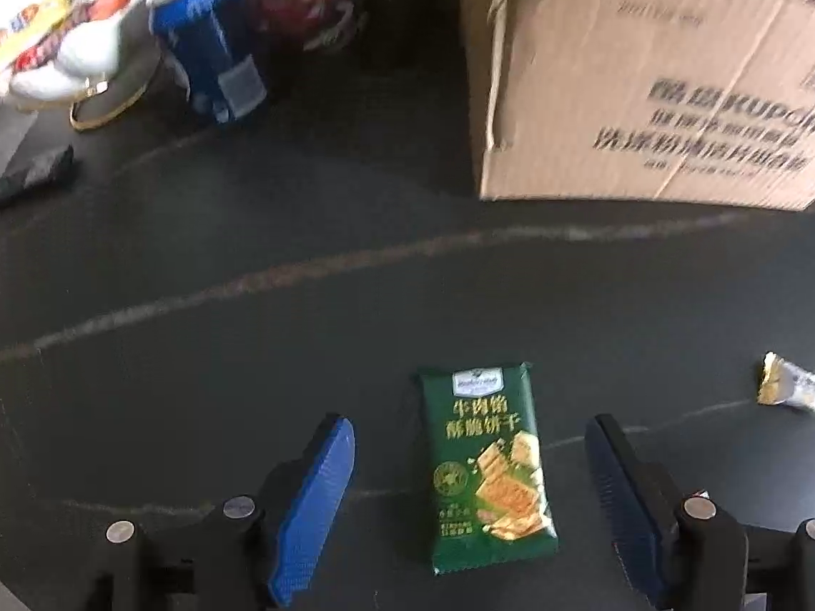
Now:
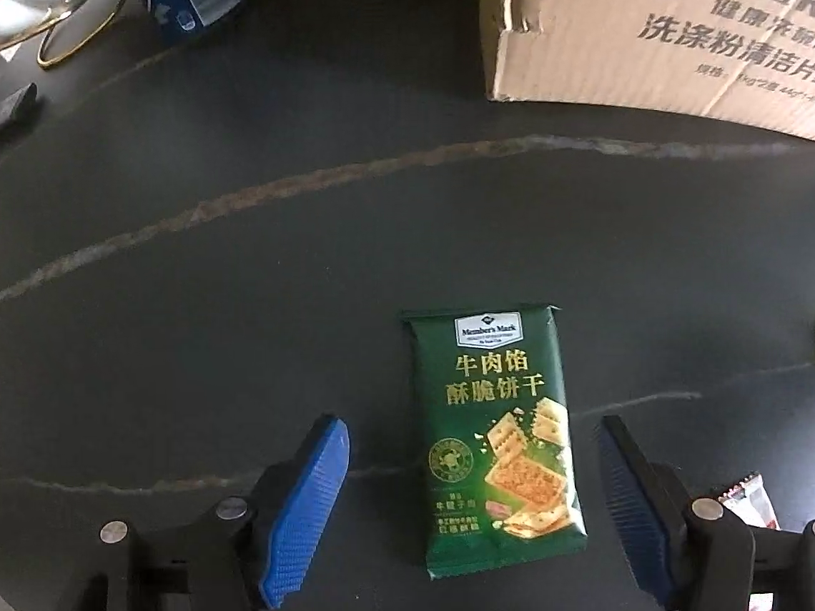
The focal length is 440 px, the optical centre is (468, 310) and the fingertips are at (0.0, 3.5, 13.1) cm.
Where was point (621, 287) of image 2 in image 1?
[583, 347]
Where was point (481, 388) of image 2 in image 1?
[472, 425]
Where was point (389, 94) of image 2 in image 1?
[397, 191]
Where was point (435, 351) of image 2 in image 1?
[437, 398]
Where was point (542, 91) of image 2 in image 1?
[520, 191]
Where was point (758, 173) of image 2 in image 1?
[707, 242]
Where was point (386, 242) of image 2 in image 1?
[398, 316]
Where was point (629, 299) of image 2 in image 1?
[589, 356]
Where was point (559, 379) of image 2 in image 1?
[531, 418]
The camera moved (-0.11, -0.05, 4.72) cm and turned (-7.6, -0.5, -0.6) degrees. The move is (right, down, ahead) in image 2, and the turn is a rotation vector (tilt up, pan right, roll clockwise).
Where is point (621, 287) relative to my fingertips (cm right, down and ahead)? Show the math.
Match in image 1: (583, 347)
Lens distortion: too large to triangulate
Depth ≈ 15.5 cm
Right of the camera ≈ 5.6 cm
Down from the camera ≈ -0.8 cm
Offset = (right, down, depth) - fingertips = (5.6, -0.8, 15.5) - (0.0, 3.5, 13.1) = (5.6, -4.3, 2.4) cm
Is that point where the fingertips would close? no
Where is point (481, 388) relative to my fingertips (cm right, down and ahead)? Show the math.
Match in image 1: (472, 425)
Lens distortion: too large to triangulate
Depth ≈ 13.4 cm
Right of the camera = (x - centre x) · depth / focal length = (481 - 468) · 13.4 / 440 = 0.4 cm
Down from the camera = (y - centre y) · depth / focal length = (388 - 310) · 13.4 / 440 = 2.4 cm
Offset = (right, down, depth) - fingertips = (0.4, 2.4, 13.4) - (0.0, 3.5, 13.1) = (0.4, -1.1, 0.3) cm
Is that point where the fingertips would close? maybe
